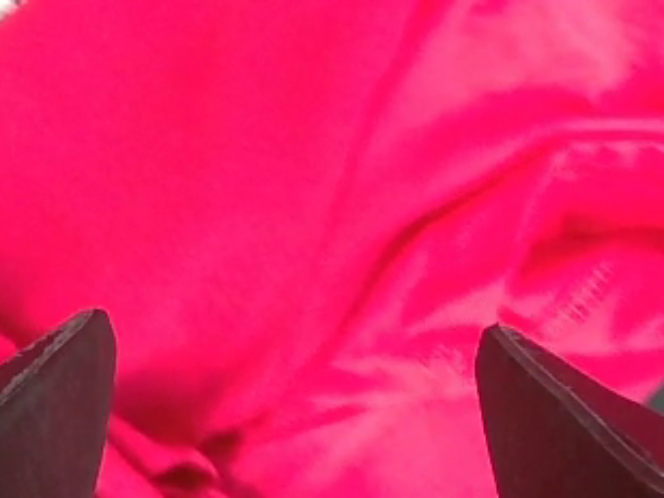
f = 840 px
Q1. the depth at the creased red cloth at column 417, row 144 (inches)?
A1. roughly 8.4 inches

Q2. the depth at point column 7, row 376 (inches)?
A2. roughly 4.5 inches

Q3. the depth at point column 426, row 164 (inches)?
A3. roughly 8.4 inches

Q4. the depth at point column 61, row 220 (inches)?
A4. roughly 7.3 inches

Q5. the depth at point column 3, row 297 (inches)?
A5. roughly 7.2 inches

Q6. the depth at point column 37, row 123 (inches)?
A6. roughly 7.1 inches

